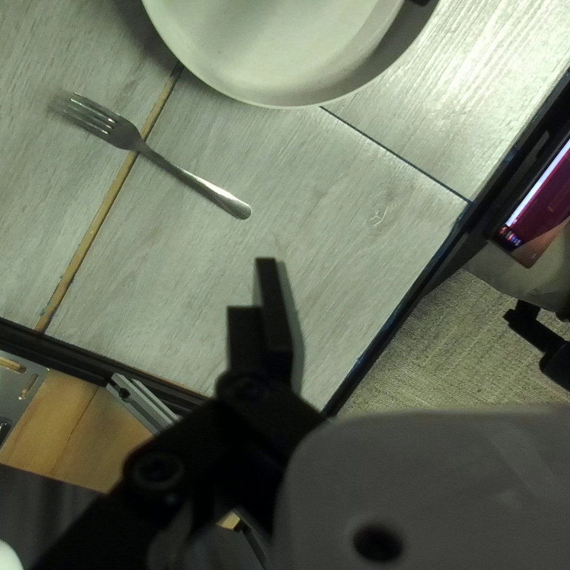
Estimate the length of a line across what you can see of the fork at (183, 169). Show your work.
True size ≈ 17.9 cm
Edges: (65, 101), (251, 209)
Size in pixels = sqrt((251 - 65)^2 + (209 - 101)^2) = 215 px
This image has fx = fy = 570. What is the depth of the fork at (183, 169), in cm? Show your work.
Distance = focal length * true size / size in pixels = 570 * 17.9 / 215 = 47.5 cm
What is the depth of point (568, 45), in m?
0.504
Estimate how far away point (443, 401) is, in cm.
166.6
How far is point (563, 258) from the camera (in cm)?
91.2
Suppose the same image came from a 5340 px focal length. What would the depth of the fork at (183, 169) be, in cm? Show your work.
Distance = focal length * true size / size in pixels = 5340 * 17.9 / 215 = 444.6 cm
